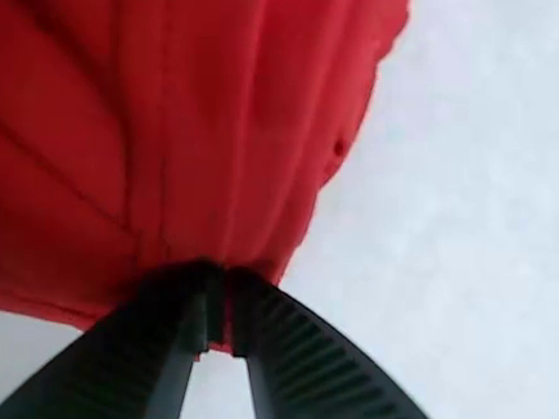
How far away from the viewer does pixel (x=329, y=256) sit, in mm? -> 118 mm
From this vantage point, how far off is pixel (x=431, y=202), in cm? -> 11.2 cm
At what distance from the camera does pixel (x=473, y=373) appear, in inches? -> 5.2 in
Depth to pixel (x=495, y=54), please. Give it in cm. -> 9.9 cm
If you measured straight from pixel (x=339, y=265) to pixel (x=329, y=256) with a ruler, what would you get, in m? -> 0.003 m
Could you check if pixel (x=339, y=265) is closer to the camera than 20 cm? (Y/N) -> Y
